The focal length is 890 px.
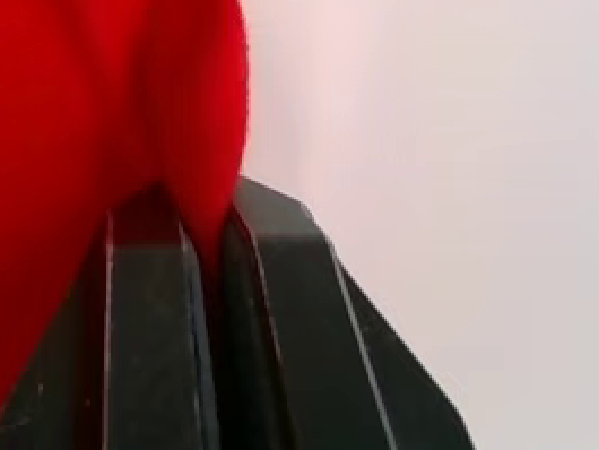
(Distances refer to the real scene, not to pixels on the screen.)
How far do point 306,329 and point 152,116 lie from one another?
33 millimetres

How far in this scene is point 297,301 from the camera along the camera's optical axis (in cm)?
6.9

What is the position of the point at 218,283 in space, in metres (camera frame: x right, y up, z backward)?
(-0.007, -0.005, -0.076)

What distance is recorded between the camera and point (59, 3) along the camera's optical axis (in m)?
0.09

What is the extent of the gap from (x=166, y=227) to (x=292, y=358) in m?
0.02

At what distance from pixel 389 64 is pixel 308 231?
0.06 m

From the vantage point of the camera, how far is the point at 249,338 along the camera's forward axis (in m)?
0.07

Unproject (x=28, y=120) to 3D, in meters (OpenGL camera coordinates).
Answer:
(-0.030, 0.011, -0.095)

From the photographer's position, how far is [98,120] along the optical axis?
0.10 metres

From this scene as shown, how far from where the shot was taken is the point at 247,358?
0.07 m

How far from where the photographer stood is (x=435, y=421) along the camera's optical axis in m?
0.07

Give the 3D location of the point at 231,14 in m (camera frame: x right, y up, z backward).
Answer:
(-0.007, 0.022, -0.093)

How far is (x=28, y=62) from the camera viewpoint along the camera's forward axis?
9.4 centimetres

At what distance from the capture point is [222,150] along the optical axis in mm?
82

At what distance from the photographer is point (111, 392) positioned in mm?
62
